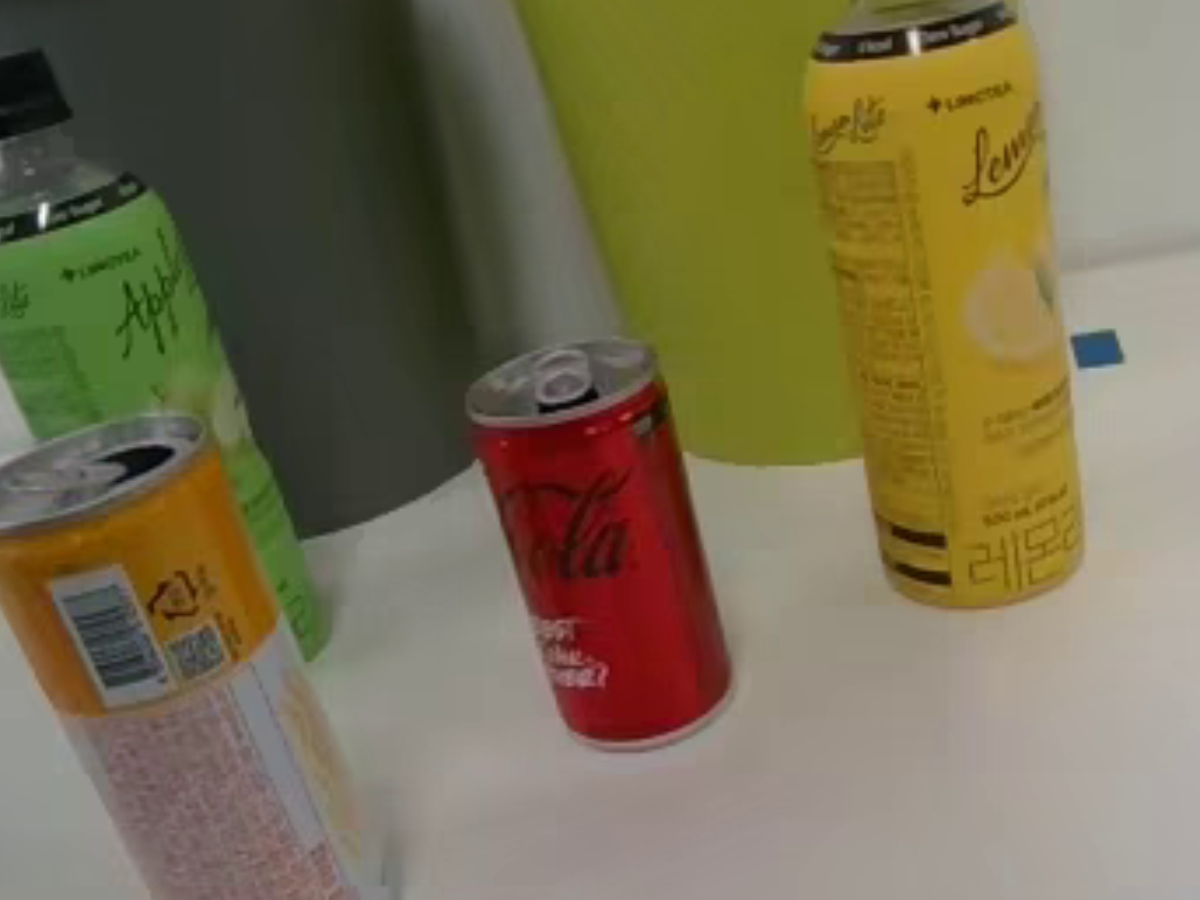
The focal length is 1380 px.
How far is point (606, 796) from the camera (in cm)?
37.3
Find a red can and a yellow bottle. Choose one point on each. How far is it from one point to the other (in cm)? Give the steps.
Red can: pixel (586, 474), depth ≈ 34.8 cm
Yellow bottle: pixel (925, 124), depth ≈ 34.5 cm
Difference across the image ≈ 12.3 cm
Depth difference = 34.8 - 34.5 = 0.3 cm
Distance = √(difference across the image² + depth difference²) = √(12.3² + 0.3²) = 12.3 cm
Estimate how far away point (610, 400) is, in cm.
34.6
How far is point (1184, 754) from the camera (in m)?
0.34
